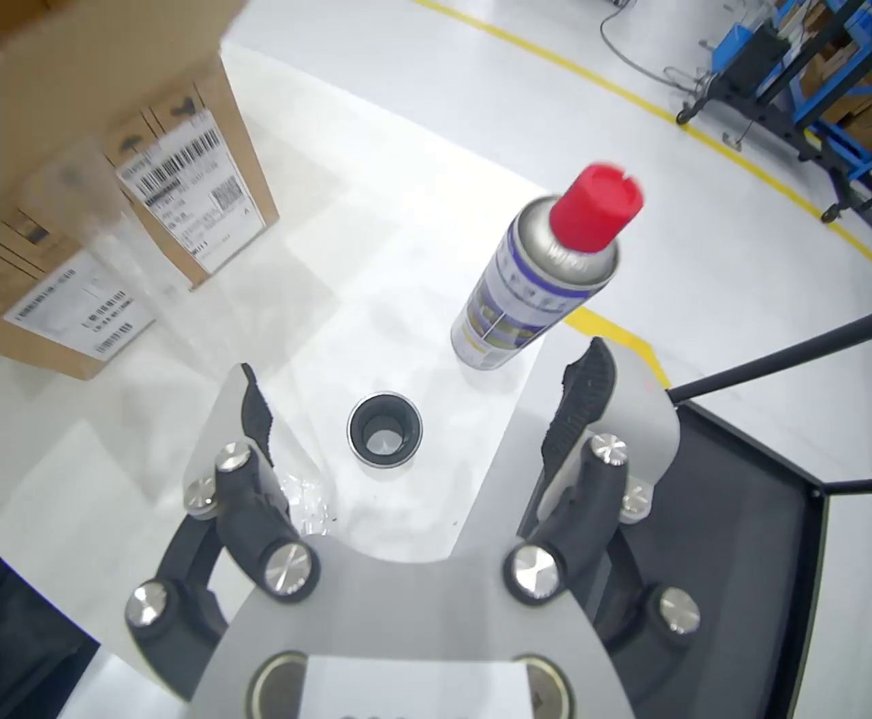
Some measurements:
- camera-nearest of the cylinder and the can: the can
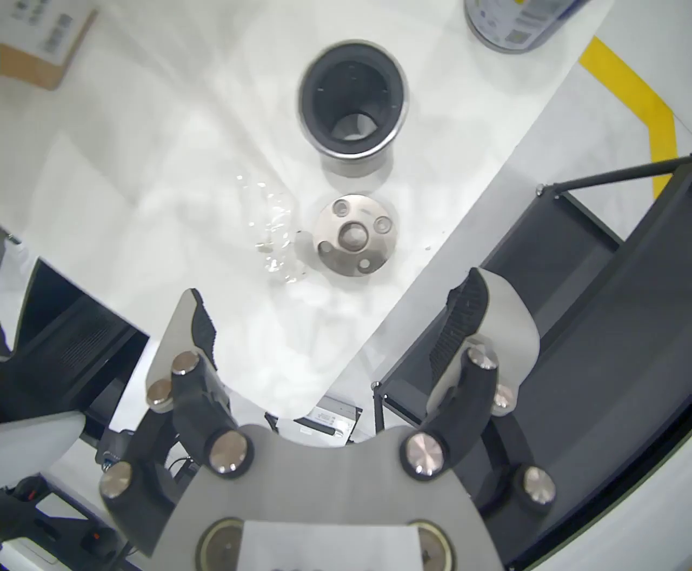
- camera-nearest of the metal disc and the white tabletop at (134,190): the metal disc
